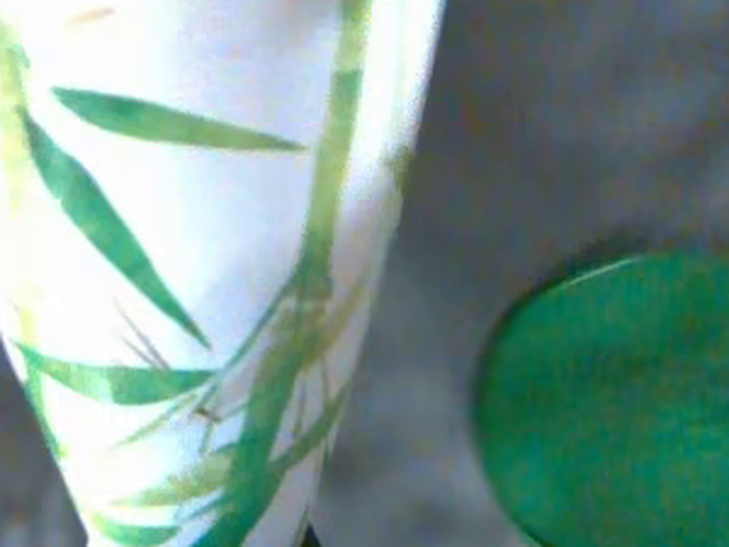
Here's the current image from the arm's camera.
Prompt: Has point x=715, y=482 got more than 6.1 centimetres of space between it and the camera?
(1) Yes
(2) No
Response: 1

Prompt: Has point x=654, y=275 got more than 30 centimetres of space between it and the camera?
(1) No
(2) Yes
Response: 1

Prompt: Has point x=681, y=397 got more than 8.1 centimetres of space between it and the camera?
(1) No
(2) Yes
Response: 2

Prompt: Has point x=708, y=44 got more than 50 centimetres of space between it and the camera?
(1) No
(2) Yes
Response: 1

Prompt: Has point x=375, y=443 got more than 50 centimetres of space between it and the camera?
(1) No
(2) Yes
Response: 1

